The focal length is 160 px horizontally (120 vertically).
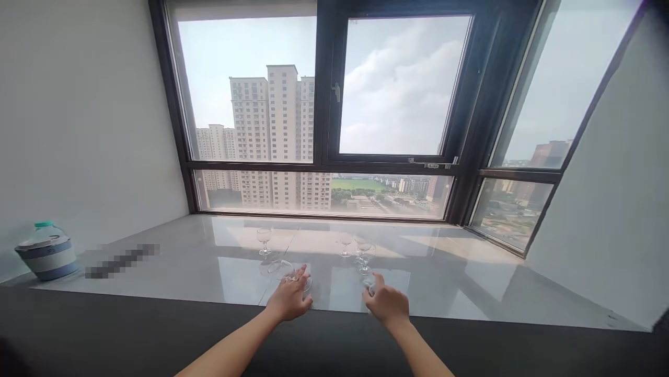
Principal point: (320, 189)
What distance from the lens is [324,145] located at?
0.938 m

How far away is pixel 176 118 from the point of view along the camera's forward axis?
944 mm

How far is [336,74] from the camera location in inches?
33.68

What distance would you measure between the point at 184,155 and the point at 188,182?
0.232 meters

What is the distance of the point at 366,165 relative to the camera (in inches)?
42.04

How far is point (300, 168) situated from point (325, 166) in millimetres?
243

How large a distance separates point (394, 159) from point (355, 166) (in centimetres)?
23.7

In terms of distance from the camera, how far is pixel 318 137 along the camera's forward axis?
3.006 feet

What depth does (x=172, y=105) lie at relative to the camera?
0.912m

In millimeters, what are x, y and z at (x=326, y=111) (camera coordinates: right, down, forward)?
(31, -564, 887)

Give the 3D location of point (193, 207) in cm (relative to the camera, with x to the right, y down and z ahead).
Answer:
(-93.5, 17.9, 118.6)

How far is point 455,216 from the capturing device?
103.5 cm

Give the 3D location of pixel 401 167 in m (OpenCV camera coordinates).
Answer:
(0.521, -0.184, 1.056)

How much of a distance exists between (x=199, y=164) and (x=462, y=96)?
163.0 cm

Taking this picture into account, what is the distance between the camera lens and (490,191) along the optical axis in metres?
0.932

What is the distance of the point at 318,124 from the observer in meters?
0.894
